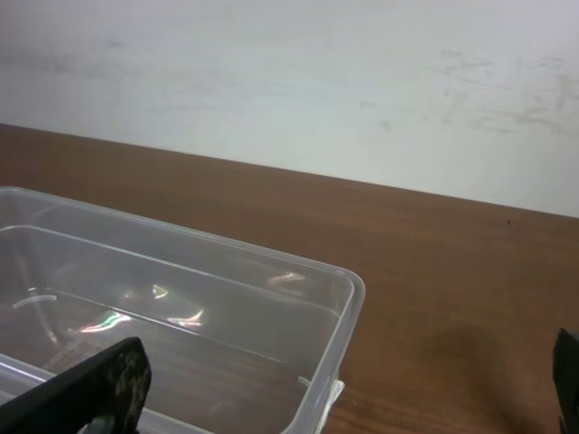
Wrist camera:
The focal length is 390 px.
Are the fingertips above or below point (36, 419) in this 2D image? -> above
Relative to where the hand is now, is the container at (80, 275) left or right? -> left
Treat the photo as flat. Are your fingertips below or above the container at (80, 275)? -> below
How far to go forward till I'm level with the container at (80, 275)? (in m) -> 0.207
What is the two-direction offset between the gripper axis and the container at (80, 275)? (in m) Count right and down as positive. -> -0.219, 0.113
